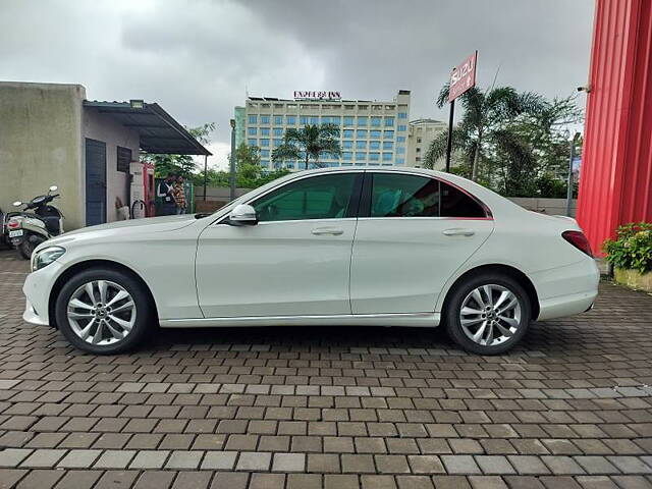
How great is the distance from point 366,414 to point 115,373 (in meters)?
1.91

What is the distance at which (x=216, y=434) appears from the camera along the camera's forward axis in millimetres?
2646

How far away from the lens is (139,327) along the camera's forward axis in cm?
378

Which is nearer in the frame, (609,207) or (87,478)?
(87,478)

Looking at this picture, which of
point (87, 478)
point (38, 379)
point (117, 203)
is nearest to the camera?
point (87, 478)

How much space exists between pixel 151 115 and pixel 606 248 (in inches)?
417

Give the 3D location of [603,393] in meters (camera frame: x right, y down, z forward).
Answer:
(1.97, 1.06, 3.31)

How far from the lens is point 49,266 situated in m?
3.77

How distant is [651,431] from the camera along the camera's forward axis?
110 inches

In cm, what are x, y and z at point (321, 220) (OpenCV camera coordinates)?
(-4, -20, 390)

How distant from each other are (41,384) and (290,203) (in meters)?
2.25

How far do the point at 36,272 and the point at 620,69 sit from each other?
9136mm

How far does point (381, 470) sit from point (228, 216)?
2292 mm

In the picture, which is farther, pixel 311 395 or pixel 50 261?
pixel 50 261

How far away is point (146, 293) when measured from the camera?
3.83 metres

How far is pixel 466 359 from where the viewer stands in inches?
155

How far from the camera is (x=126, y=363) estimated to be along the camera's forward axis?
12.1 ft

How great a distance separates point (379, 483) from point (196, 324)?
2.15 metres

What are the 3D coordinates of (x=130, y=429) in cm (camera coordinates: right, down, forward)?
(-112, 106, 269)

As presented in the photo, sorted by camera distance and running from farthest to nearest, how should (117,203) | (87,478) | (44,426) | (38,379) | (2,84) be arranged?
(117,203), (2,84), (38,379), (44,426), (87,478)

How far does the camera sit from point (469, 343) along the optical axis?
13.0 feet

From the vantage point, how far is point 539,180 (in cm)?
2042

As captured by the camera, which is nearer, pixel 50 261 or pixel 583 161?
pixel 50 261
